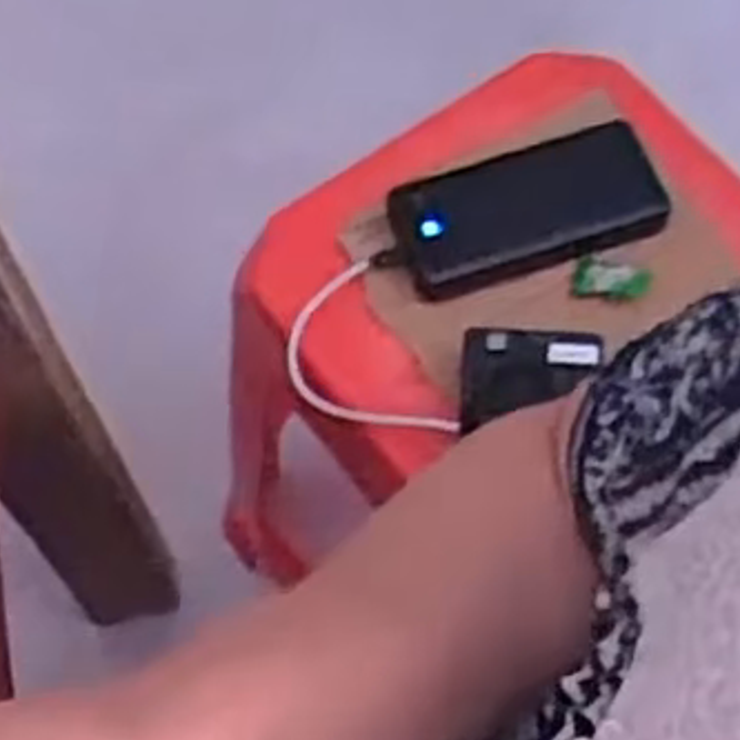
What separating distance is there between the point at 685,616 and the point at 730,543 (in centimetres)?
2.0

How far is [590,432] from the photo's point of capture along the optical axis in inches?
16.13

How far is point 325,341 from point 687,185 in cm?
23.5

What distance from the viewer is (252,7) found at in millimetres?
2015

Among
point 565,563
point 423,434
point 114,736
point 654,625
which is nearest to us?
point 114,736

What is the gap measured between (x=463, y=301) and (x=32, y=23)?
3.947ft

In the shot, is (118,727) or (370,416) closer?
(118,727)

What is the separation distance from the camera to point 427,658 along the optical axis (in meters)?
0.38

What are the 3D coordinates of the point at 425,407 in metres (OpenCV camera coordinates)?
(0.032, 0.022, 0.823)

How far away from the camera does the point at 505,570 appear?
0.40 metres

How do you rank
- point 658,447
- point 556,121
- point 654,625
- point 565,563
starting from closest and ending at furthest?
point 654,625 < point 658,447 < point 565,563 < point 556,121

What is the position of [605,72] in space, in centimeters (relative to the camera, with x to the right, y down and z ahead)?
(14.7, -18.5, 89.8)

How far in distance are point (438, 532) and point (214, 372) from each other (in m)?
1.77

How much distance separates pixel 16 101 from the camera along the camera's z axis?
1.84 metres

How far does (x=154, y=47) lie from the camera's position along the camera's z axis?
1.96 m

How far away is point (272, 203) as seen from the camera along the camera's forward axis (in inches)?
82.58

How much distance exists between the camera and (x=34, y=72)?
72.67 inches

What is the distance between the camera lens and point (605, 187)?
2.788 ft

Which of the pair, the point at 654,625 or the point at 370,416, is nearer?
the point at 654,625

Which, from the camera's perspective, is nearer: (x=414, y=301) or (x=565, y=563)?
(x=565, y=563)

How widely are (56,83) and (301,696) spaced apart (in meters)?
1.63

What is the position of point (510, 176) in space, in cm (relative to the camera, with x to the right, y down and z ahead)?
(8.3, -11.4, 85.3)

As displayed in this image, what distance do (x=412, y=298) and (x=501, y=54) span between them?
150.3 cm
